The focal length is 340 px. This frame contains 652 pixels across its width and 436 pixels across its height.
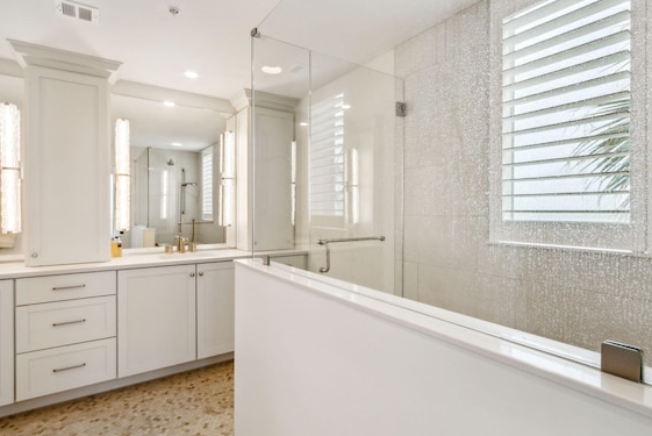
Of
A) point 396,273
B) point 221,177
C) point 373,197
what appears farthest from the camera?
point 221,177

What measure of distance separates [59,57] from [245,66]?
3.77 feet

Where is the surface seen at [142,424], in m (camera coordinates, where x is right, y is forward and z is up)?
(-1.05, 1.99, -1.19)

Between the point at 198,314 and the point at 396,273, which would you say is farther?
the point at 198,314

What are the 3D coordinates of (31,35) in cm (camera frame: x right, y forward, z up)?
(-169, 199, 105)

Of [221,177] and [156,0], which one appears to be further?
[221,177]

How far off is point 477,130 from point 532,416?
32.2 inches

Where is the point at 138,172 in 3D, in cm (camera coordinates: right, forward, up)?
(-151, 279, 37)

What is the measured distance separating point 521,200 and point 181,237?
2.74 metres

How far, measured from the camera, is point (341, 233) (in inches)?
68.4

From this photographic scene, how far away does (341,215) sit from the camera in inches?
70.1

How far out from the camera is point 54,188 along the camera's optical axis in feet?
7.38

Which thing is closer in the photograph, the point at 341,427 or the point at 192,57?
the point at 341,427

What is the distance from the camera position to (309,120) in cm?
191

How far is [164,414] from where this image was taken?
2.10 meters

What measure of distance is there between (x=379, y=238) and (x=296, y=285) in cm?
53

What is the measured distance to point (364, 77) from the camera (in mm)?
1716

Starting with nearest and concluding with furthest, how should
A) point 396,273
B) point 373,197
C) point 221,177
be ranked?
point 396,273, point 373,197, point 221,177

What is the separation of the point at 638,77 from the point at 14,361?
3056 millimetres

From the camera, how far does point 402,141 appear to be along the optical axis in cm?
145

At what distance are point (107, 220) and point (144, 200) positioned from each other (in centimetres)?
42

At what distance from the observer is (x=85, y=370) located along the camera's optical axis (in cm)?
223

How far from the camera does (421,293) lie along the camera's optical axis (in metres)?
1.09
